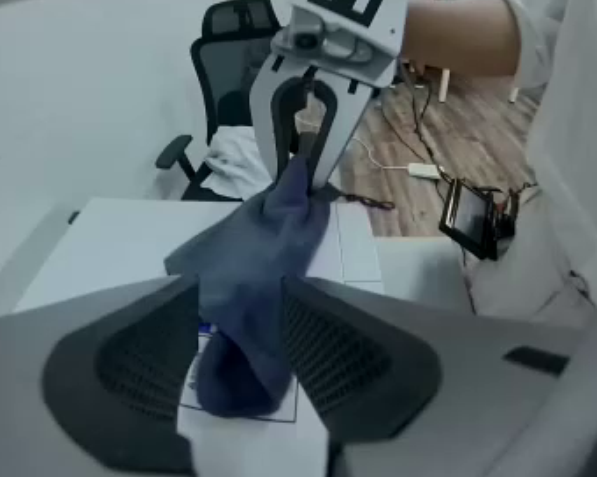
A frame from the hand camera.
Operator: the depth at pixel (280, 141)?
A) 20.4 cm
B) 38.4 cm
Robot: A
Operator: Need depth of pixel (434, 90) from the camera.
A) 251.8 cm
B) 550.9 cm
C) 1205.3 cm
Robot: A
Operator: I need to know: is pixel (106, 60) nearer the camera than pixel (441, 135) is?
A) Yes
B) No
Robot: A
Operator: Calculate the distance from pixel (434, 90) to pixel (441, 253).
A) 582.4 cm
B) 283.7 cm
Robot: B
